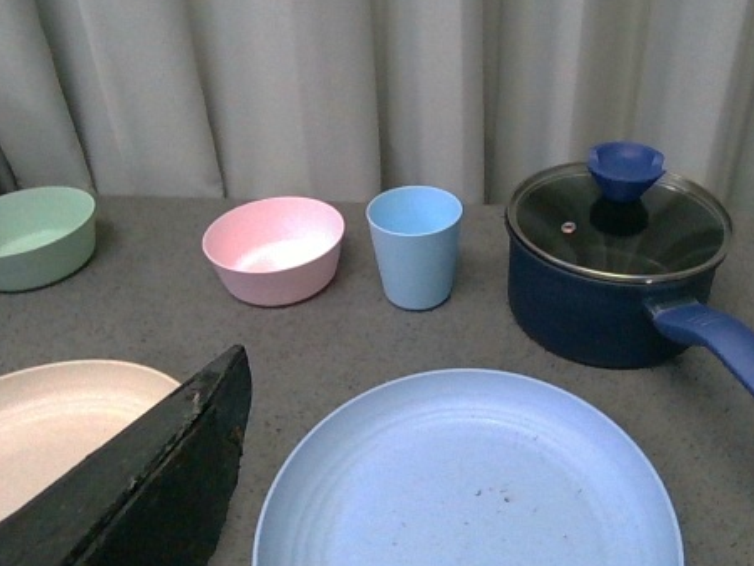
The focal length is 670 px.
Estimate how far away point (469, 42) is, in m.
0.637
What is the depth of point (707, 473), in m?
0.421
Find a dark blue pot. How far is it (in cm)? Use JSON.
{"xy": [607, 290], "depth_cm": 45.5}
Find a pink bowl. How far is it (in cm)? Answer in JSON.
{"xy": [273, 250], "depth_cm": 62.3}
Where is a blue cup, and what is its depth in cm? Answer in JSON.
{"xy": [418, 243], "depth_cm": 51.5}
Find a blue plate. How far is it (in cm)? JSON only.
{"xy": [464, 498], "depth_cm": 39.8}
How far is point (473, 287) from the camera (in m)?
0.595
